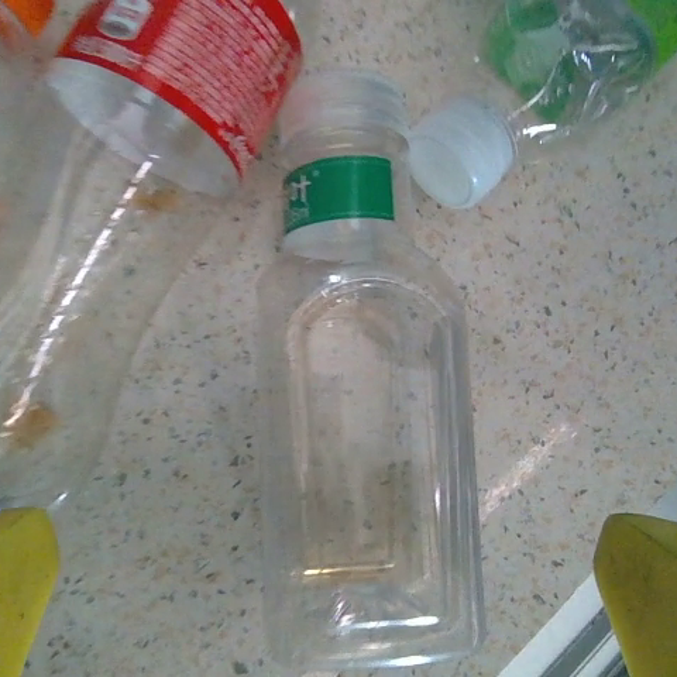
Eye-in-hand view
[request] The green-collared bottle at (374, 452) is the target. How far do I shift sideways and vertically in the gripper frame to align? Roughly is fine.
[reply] right: 2cm / down: 4cm
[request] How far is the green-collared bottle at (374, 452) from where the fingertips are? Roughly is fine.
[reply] 8cm
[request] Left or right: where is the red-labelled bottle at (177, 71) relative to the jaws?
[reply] left
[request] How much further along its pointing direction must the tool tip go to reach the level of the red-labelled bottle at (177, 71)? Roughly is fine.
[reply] 8cm
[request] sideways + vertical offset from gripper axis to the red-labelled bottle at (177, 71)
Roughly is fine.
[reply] left: 4cm / up: 7cm
